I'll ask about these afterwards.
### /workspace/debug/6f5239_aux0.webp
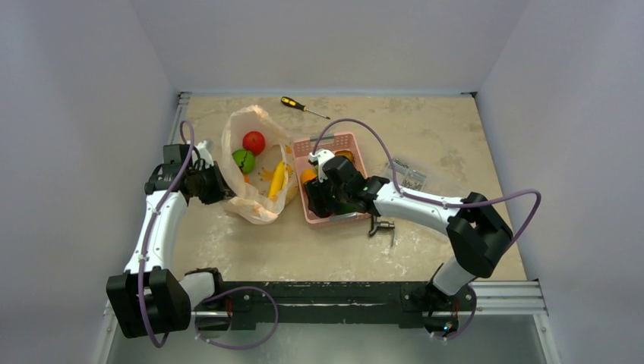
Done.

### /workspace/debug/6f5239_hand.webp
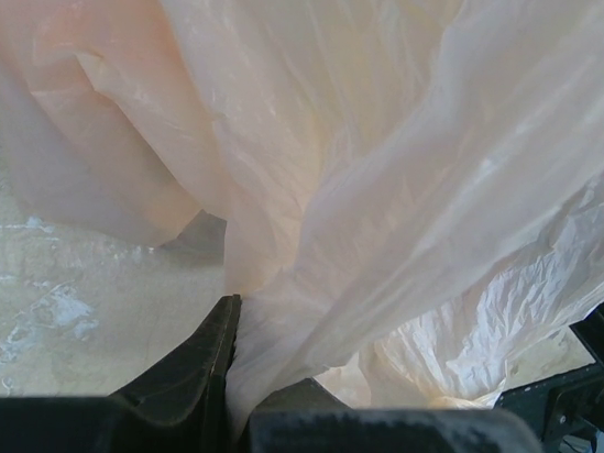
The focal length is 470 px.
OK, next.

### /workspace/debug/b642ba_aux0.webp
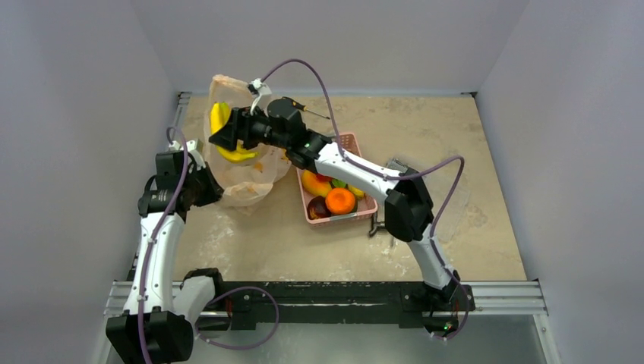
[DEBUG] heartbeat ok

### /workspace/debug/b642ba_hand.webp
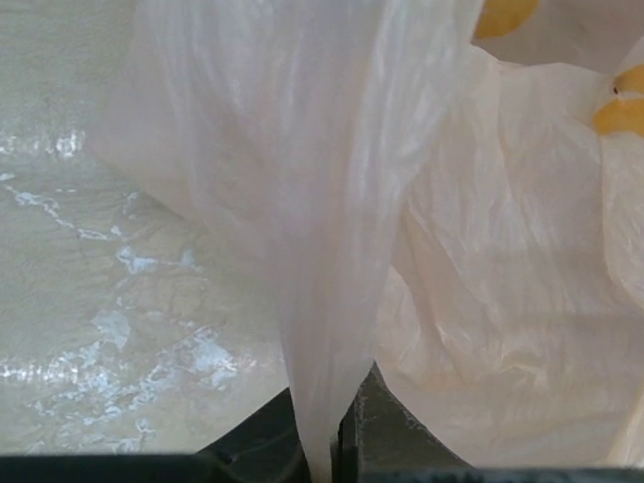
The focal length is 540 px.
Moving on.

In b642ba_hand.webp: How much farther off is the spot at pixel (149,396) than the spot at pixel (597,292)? 11.7 cm.
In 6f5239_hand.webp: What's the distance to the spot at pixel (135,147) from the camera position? 23.5 cm.
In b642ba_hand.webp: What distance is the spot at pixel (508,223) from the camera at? 17.2 cm.
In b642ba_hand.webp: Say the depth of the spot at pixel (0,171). 25.7 cm.
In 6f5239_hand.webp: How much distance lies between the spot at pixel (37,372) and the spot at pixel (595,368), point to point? 61.2 cm.
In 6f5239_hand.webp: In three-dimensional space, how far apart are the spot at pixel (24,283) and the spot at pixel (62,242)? 2.7 cm.
